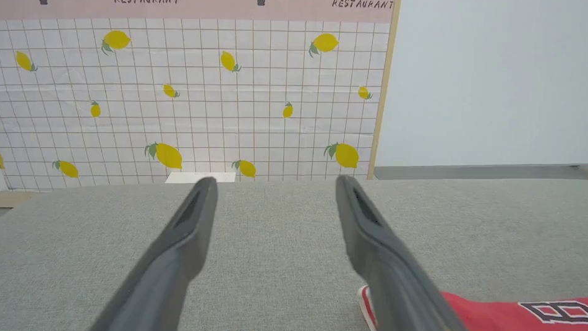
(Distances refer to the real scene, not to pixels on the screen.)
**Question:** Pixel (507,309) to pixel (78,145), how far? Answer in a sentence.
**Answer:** The actual distance between pixel (507,309) and pixel (78,145) is close to 1.11 m.

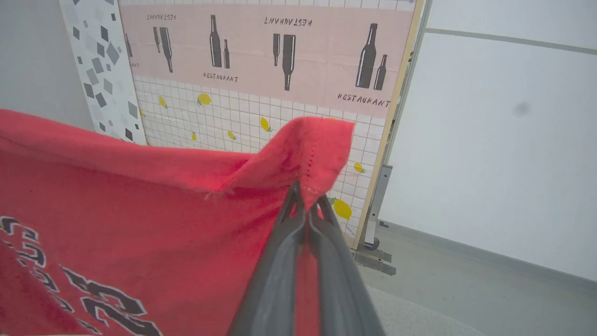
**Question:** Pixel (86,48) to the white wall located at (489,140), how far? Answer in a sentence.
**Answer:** The actual distance between pixel (86,48) and the white wall located at (489,140) is close to 1.99 m.

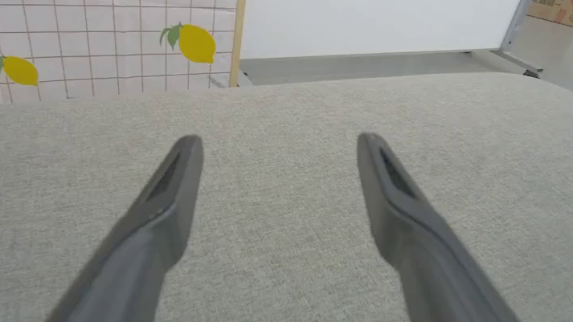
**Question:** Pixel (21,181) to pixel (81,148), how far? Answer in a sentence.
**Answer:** The actual distance between pixel (21,181) and pixel (81,148) is close to 0.04 m.

